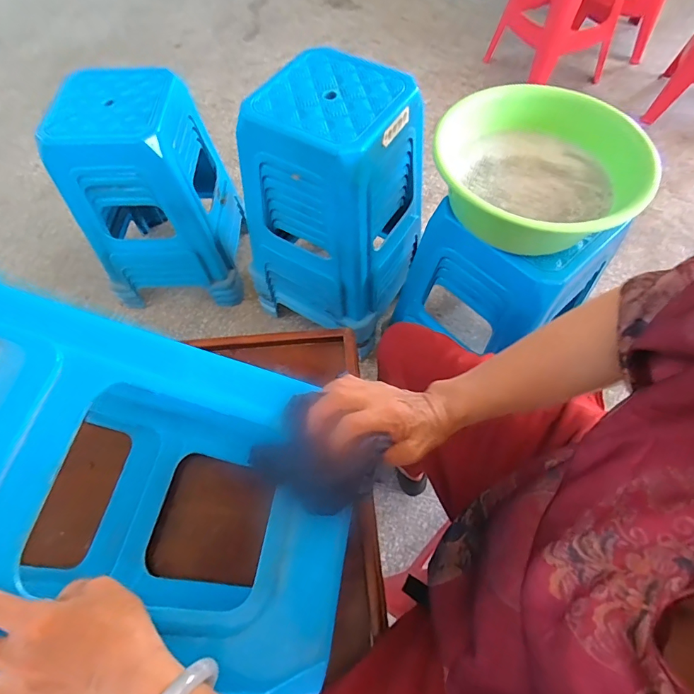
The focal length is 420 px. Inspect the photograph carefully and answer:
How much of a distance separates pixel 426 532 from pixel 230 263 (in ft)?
3.065

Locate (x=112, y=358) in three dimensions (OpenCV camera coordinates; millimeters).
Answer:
(-239, 12, 427)

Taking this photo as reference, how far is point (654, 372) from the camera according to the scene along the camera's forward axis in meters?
0.309

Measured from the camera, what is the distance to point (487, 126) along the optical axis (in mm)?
779

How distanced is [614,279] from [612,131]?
78.5 centimetres

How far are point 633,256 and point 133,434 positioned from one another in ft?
5.015

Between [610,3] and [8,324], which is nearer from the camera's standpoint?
[8,324]

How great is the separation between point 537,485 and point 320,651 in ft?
0.856

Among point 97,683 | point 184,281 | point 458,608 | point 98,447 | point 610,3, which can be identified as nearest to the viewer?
point 97,683

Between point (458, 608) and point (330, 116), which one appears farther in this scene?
point (330, 116)

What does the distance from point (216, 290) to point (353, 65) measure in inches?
28.90

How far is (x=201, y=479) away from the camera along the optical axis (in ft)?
2.256

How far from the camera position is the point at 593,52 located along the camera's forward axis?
191.5 cm

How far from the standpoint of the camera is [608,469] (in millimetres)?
297

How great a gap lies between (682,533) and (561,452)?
0.748 feet

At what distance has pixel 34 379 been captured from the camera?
0.399 meters

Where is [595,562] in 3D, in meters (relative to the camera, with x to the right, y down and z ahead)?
(0.159, 0.138, 0.269)

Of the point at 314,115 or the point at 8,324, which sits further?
the point at 314,115

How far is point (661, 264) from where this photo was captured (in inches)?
53.10

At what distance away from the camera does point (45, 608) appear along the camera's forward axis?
1.016ft

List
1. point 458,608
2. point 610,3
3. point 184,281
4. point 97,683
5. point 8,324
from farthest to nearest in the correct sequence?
1. point 610,3
2. point 184,281
3. point 458,608
4. point 8,324
5. point 97,683

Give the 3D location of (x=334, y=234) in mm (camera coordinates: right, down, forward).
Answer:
(-26, -239, 898)

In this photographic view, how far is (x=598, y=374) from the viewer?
390mm
